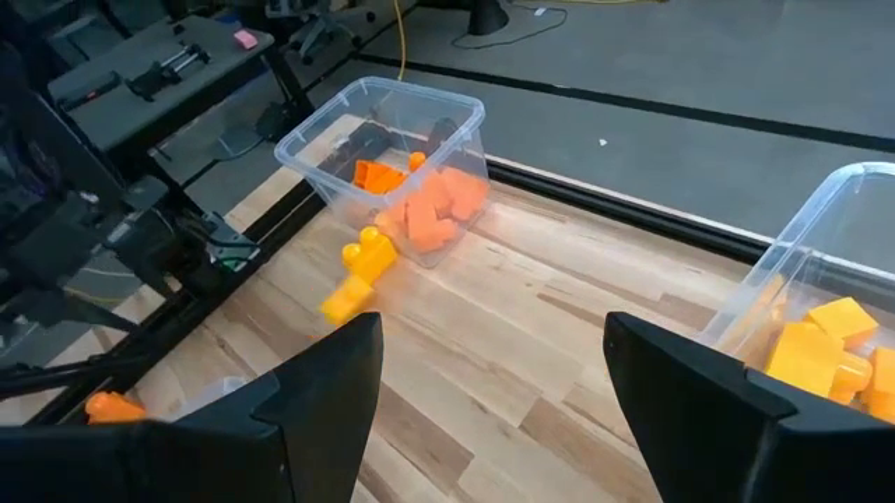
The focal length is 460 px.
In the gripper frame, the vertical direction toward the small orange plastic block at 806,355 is down.
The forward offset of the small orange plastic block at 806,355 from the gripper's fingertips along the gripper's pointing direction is 20 cm.
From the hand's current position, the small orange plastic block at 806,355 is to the right.
